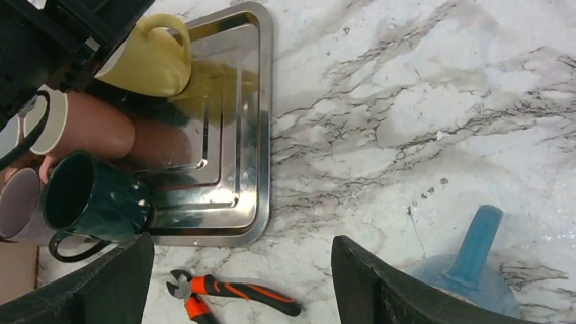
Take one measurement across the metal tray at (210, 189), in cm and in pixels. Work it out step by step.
Actual size ≈ 25.9 cm
Edges: (201, 245), (206, 16)
Apparent size = √((206 − 201)² + (245 − 16)²) = 229 px
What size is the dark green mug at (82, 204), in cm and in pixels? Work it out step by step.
Actual size ≈ 10.4 cm
Edges: (46, 221), (136, 179)
Apparent size = √((136 − 46)² + (221 − 179)²) = 99 px
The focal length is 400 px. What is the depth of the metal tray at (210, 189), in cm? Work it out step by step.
Distance from the camera = focal length × actual size / apparent size = 400 × 25.9 / 229 = 45.2 cm
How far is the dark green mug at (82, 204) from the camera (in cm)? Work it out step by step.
Distance from the camera = focal length × actual size / apparent size = 400 × 10.4 / 99 = 42.0 cm
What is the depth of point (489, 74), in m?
0.304
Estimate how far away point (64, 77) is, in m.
0.294
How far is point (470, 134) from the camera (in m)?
0.307
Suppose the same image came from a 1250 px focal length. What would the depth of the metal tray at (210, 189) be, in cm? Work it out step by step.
Distance from the camera = focal length × actual size / apparent size = 1250 × 25.9 / 229 = 141.4 cm
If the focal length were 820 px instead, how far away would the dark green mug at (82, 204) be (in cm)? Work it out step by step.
Distance from the camera = focal length × actual size / apparent size = 820 × 10.4 / 99 = 86.1 cm
